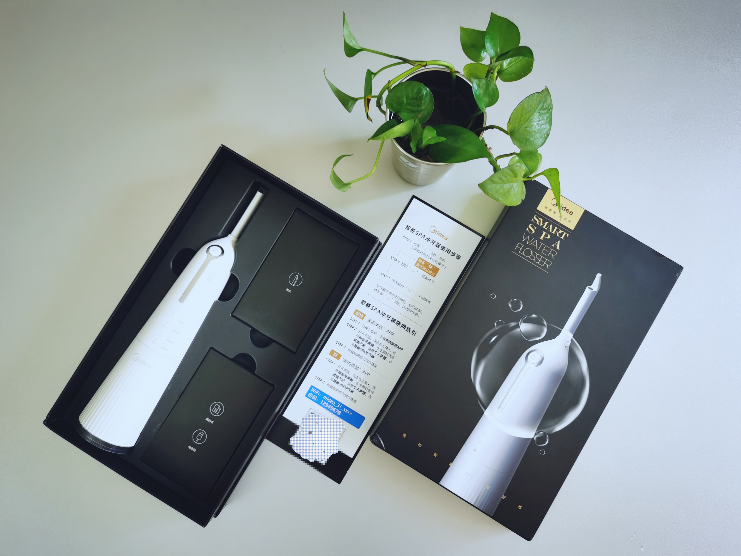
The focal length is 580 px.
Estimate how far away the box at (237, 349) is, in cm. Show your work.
Opposite edges: (302, 192), (124, 476)
Real span ≈ 32.5 cm
Span in the image = √((302 - 124)² + (476 - 192)²) = 335 px
Depth = focal length · real span / span in the image = 580 · 32.5 / 335 = 56.3 cm
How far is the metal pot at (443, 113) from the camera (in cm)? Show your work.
Opposite edges: (448, 71), (416, 184)
Real span ≈ 11.4 cm
Span in the image = √((448 - 416)² + (184 - 71)²) = 117 px
Depth = focal length · real span / span in the image = 580 · 11.4 / 117 = 56.5 cm
